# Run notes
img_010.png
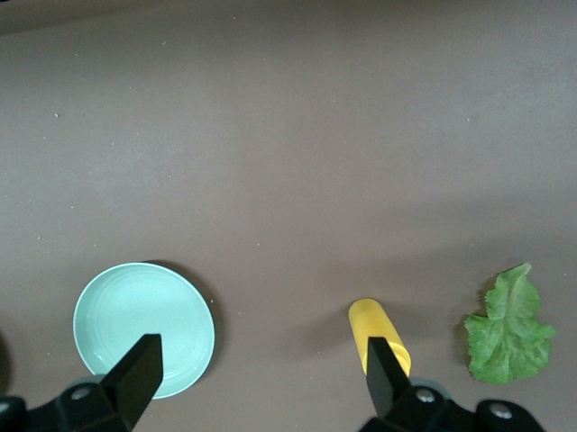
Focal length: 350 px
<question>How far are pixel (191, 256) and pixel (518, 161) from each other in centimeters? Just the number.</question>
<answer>45.3</answer>
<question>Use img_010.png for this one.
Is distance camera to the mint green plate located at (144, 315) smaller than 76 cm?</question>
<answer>Yes</answer>
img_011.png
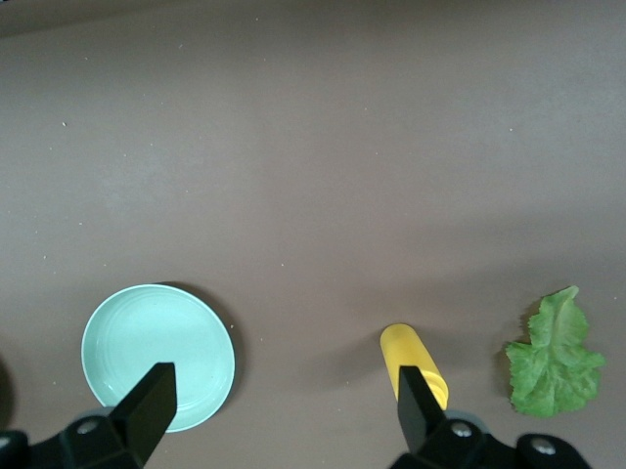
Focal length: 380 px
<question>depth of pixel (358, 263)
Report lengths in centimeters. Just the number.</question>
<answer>47.3</answer>
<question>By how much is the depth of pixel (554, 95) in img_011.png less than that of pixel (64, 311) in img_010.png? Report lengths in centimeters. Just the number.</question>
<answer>7.2</answer>
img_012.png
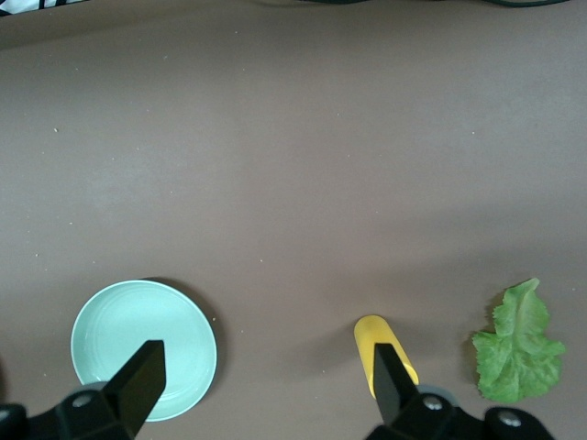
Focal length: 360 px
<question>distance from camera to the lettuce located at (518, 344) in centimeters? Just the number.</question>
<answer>46.0</answer>
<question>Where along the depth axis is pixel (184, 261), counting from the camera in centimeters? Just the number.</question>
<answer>48.2</answer>
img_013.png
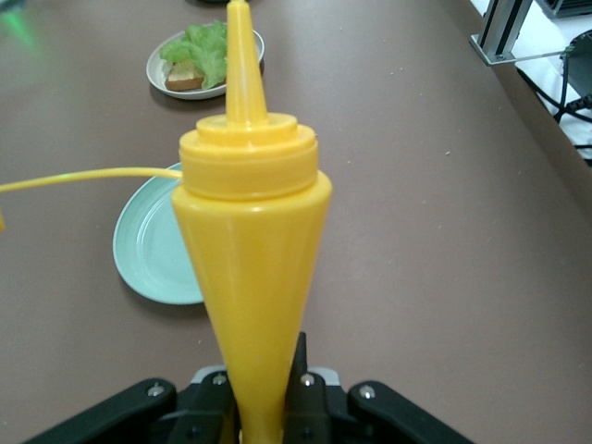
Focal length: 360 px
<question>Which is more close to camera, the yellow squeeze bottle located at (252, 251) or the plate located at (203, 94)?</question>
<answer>yellow squeeze bottle</answer>
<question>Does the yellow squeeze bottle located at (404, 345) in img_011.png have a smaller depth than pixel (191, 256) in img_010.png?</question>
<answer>Yes</answer>
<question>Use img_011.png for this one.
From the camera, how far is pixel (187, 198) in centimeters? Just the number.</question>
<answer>47.5</answer>
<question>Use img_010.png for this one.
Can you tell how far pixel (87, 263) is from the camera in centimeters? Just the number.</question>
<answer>49.6</answer>
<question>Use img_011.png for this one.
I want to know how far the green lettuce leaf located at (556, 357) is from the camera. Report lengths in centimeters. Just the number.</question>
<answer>46.2</answer>
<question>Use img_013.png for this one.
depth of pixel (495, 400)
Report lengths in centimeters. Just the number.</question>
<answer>29.9</answer>
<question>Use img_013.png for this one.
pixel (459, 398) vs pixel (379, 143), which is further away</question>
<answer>pixel (379, 143)</answer>
